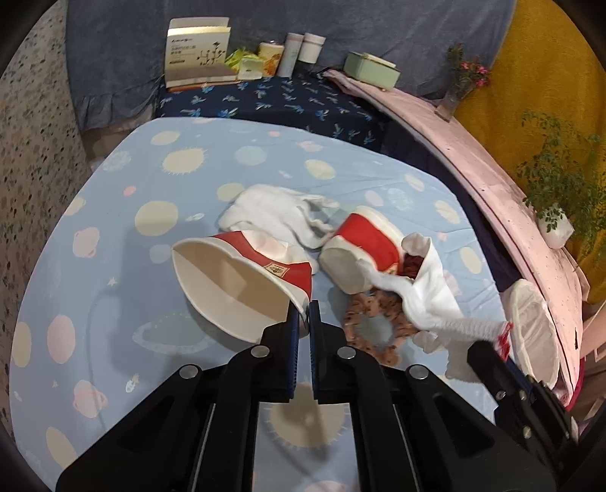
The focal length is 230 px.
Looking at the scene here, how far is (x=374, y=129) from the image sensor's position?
0.710 metres

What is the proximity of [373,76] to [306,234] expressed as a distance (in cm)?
81.1

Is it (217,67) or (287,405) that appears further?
(217,67)

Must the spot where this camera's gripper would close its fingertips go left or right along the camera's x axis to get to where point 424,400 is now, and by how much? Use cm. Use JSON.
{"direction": "right", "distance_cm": 3.6}

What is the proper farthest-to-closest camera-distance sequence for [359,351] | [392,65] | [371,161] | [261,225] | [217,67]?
1. [392,65]
2. [217,67]
3. [371,161]
4. [261,225]
5. [359,351]

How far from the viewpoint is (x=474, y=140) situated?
86.4cm

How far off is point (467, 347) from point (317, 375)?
107 mm

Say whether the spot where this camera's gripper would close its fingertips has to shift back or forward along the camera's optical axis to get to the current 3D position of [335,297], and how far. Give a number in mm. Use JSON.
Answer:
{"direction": "forward", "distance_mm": 86}

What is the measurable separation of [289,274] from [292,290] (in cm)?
2.5

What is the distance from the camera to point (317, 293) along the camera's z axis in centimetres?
21.4

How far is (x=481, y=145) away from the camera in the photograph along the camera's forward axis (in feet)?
2.858

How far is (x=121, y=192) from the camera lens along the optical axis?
0.223 m

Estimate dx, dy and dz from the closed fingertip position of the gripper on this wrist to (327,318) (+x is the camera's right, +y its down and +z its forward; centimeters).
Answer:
(2.1, 3.1, 7.2)

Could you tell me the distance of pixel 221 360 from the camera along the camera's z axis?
6.23 inches

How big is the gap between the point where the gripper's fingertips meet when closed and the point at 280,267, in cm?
3.3

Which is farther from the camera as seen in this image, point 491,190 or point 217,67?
point 217,67

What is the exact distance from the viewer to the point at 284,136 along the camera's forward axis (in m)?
0.360

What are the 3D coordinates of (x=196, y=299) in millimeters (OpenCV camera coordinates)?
(-68, 34, 133)

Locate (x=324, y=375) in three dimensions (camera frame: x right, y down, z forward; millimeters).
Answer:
(7, 43, 68)

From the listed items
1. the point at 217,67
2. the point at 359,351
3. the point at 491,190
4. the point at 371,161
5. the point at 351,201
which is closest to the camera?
the point at 359,351

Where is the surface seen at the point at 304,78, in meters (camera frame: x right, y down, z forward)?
(0.003, -0.677, 0.766)

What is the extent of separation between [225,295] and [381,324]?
153 mm

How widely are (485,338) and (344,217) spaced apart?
0.202 m

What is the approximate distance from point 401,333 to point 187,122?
1.510 ft

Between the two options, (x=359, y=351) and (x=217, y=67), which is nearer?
(x=359, y=351)

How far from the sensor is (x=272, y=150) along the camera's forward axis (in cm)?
32.7

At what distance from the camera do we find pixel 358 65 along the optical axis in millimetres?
655
